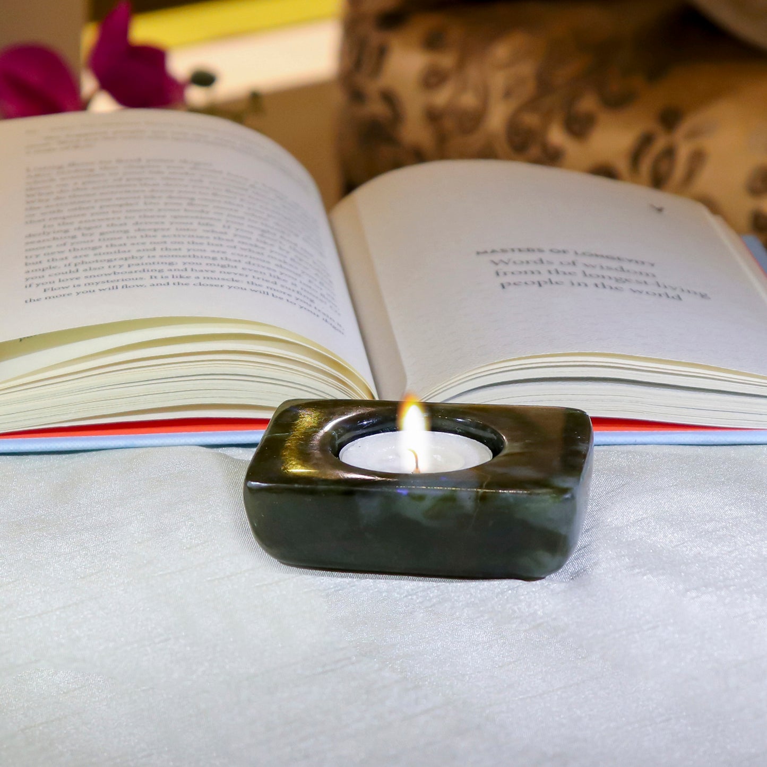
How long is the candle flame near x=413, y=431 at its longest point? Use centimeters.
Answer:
2.0 cm
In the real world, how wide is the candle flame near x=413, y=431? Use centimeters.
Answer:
0.7 cm
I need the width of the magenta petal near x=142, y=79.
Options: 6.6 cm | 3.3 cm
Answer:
3.3 cm
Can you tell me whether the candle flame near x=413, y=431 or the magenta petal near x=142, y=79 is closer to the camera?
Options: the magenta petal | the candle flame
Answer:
the candle flame
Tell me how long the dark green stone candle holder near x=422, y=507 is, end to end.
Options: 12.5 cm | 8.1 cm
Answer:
8.1 cm
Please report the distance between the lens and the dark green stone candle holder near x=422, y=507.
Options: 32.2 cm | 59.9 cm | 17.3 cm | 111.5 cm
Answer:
32.2 cm
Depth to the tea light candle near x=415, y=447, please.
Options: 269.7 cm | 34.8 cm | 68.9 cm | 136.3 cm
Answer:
34.8 cm
